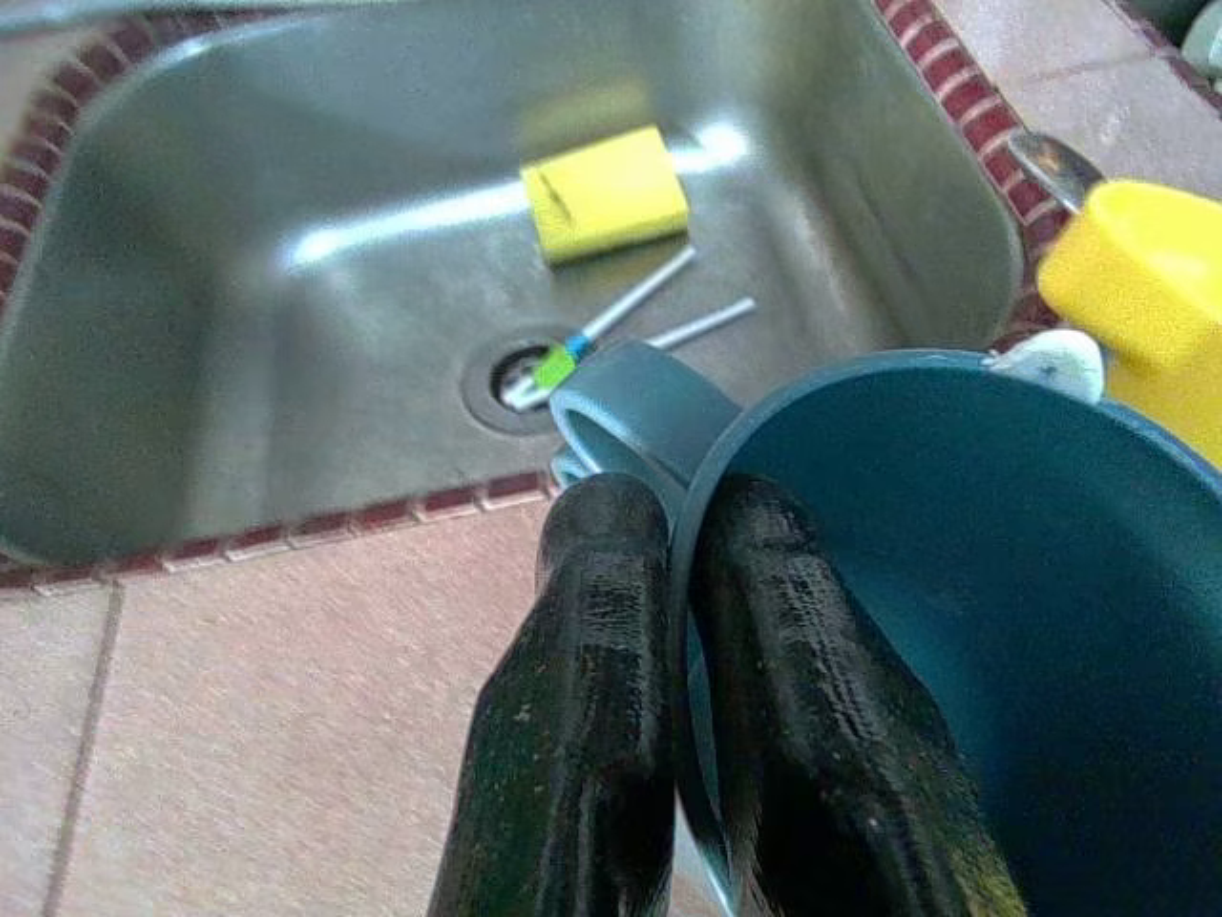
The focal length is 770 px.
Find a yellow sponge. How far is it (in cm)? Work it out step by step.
Pixel: (604, 195)
Edges: (533, 216), (676, 175)
Span in pixels = √((676 - 533)² + (216 - 175)²) = 149 px
Actual span ≈ 9.5 cm
Depth = focal length × actual span / span in pixels = 770 × 9.5 / 149 = 49.1 cm
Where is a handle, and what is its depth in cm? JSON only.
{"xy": [638, 415], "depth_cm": 9.5}
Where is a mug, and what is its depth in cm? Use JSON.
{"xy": [1024, 533], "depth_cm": 9.8}
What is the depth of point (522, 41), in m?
0.43
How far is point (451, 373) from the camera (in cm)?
46.8
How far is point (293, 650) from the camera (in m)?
0.21
